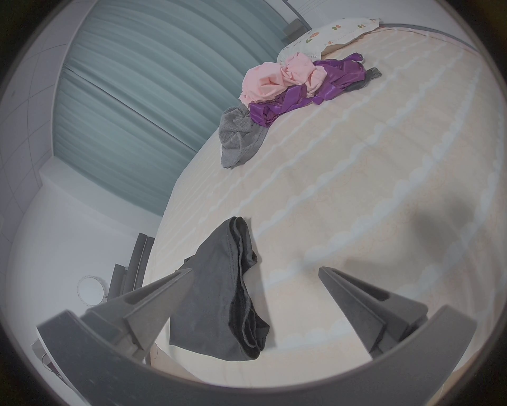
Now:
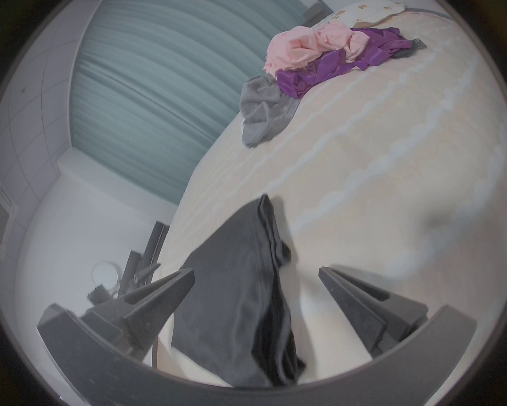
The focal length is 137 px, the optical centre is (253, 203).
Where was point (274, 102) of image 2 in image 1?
[246, 132]
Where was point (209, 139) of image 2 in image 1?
[190, 150]
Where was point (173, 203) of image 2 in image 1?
[155, 214]
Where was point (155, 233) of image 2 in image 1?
[138, 245]
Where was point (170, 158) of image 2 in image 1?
[152, 169]
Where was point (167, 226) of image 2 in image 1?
[151, 238]
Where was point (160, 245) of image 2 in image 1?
[144, 258]
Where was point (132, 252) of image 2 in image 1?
[117, 265]
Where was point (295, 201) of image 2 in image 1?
[257, 216]
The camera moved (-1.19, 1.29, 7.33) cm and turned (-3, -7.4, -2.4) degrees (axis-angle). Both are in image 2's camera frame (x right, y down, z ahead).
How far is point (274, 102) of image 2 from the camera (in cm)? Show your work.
Match in image 1: (246, 132)
Lens distortion: too large to triangulate
Depth by eye ≈ 25.1 cm
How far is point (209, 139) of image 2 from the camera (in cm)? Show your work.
Match in image 1: (190, 150)
Lens distortion: too large to triangulate
Depth by eye ≈ 150.7 cm
